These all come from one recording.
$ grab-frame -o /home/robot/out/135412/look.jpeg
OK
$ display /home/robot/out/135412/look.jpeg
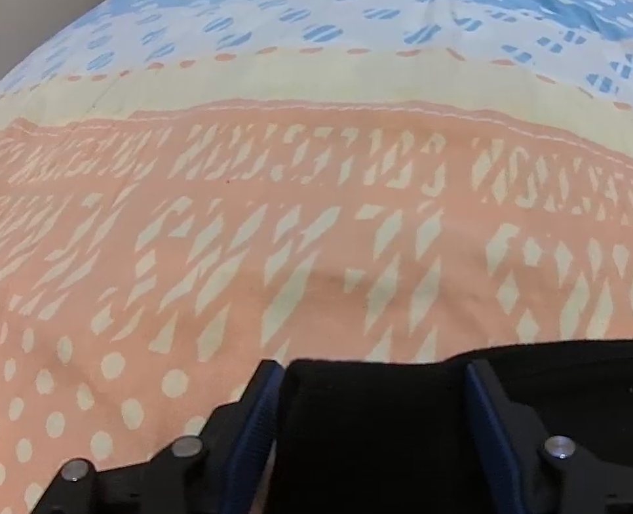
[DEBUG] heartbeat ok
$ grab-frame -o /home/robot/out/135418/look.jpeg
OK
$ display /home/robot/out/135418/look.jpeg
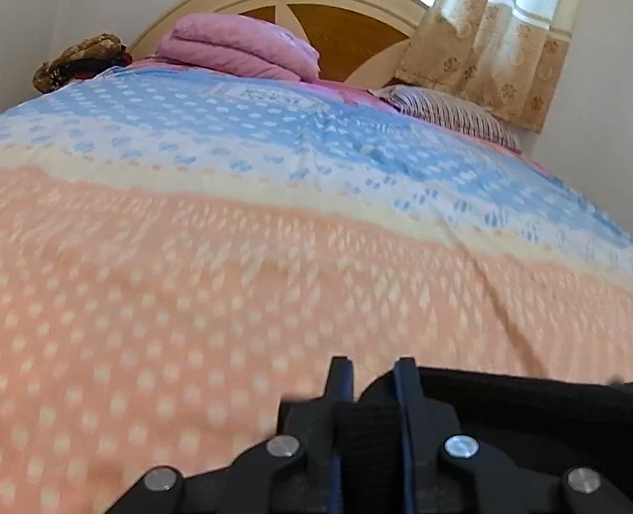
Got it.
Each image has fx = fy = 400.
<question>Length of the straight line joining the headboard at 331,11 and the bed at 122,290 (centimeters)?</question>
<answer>~169.4 centimetres</answer>
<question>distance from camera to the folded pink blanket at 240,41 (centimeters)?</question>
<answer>Approximately 122.9 centimetres.</answer>
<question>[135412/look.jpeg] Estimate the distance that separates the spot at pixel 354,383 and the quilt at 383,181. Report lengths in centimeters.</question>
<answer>I get 9.2 centimetres.</answer>
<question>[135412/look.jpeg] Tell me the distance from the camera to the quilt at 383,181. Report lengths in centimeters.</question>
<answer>About 16.8 centimetres.</answer>
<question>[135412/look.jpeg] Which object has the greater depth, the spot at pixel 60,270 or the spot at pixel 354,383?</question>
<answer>That's the spot at pixel 60,270.</answer>
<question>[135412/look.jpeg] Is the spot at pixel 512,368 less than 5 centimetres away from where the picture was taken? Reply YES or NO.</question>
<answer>NO.</answer>
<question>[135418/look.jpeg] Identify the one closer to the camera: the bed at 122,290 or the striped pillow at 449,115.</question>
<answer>The bed, by the look of it.</answer>
